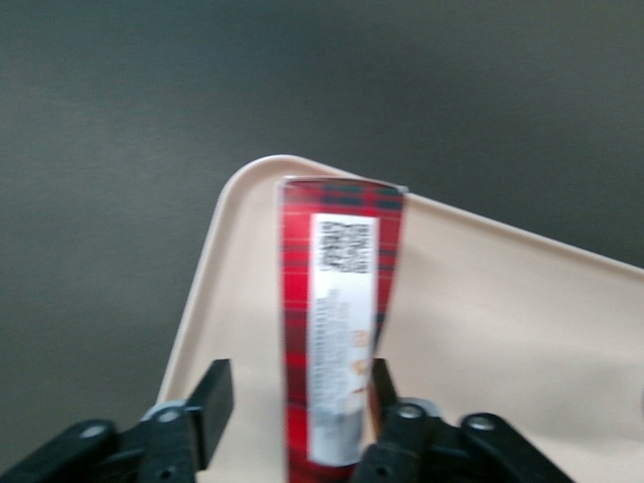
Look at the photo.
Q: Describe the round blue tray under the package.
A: The tray isn't round or blue; it is beige with straight sides and a rounded corner.
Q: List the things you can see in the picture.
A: A red plaid package with a white label, a beige tray, a dark grey surface and the black jaws of a gripper are visible.
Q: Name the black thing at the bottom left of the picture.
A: A gripper jaw
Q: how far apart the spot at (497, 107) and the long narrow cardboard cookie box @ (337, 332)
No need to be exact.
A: 188mm
